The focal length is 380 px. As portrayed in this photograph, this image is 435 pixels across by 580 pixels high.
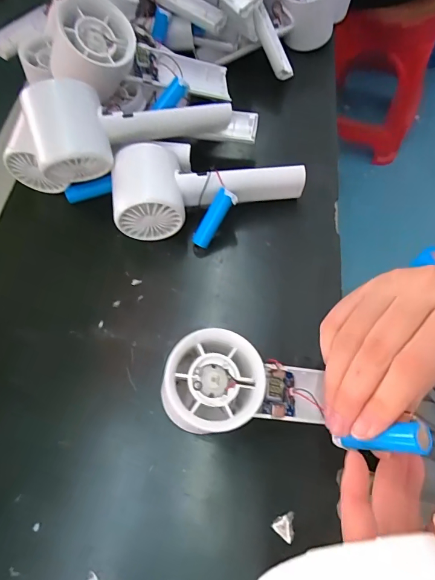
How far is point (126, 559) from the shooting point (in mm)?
228

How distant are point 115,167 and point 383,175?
137.3cm

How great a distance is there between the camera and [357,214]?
1484 mm

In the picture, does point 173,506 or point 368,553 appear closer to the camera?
point 368,553

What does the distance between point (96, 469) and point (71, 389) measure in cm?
5.8

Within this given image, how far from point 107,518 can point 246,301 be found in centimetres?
17.5

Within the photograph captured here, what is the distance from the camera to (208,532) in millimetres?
234

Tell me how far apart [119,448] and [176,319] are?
9.9cm

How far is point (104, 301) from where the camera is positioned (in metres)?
0.301

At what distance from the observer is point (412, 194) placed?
1466 millimetres

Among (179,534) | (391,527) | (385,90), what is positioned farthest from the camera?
(385,90)

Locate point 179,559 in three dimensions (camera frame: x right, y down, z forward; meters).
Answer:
(-0.023, 0.164, 0.229)

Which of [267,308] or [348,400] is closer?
[348,400]

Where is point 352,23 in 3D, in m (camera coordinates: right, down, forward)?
(0.348, -0.688, 0.968)

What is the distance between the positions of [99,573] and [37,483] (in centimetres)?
6.8

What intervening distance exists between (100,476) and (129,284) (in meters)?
0.140

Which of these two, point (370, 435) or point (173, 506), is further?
point (173, 506)

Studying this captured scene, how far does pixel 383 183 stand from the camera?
1.437 meters

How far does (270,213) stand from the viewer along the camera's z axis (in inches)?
13.06

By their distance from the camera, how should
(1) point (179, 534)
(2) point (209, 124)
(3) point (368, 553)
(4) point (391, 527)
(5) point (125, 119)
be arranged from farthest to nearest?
(2) point (209, 124)
(5) point (125, 119)
(1) point (179, 534)
(4) point (391, 527)
(3) point (368, 553)

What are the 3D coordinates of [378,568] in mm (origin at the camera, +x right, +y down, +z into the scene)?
(61, 105, 142)

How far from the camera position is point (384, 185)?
56.88 inches

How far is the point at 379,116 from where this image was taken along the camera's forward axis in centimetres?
156.3
